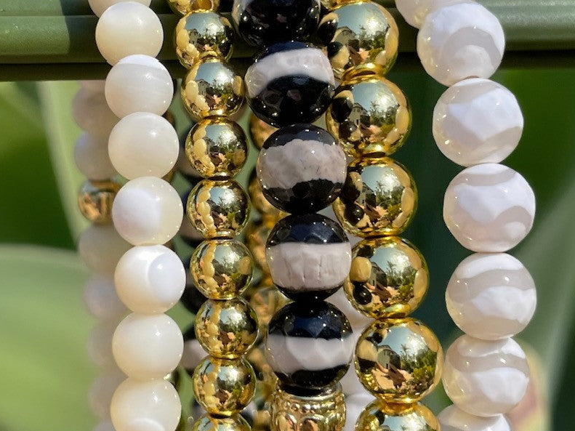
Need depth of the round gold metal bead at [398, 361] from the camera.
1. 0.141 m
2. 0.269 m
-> 1. 0.141 m
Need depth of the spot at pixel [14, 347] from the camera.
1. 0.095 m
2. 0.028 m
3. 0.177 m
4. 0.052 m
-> 3. 0.177 m
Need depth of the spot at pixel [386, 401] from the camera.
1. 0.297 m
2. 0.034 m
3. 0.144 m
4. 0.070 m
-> 3. 0.144 m
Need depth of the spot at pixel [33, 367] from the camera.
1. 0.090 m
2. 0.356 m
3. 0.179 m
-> 3. 0.179 m
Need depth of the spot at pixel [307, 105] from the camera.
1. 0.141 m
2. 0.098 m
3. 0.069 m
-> 1. 0.141 m
